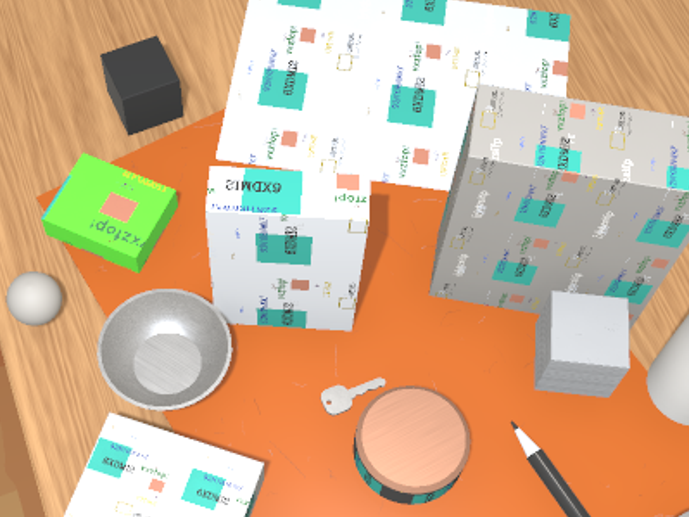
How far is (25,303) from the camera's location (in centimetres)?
86.3

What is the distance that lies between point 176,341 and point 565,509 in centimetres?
32.5

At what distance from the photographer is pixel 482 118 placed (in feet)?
2.54

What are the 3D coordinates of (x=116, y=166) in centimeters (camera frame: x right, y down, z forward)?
(-18.9, -7.5, 94.0)

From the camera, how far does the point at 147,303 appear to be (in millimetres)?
884

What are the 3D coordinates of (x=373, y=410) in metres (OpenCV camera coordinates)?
(0.022, 0.113, 0.839)

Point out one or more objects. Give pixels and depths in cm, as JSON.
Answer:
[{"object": "box", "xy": [287, 246], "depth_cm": 79.6}, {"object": "cube", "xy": [142, 85], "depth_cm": 95.4}, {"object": "block", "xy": [582, 344], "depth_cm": 85.1}]

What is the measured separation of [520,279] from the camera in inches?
34.81

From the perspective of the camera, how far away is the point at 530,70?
1.05m

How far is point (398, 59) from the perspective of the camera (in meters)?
1.05

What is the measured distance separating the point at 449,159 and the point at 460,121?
4.2 cm

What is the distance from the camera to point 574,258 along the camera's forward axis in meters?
0.85

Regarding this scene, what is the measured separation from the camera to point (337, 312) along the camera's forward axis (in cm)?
88.1
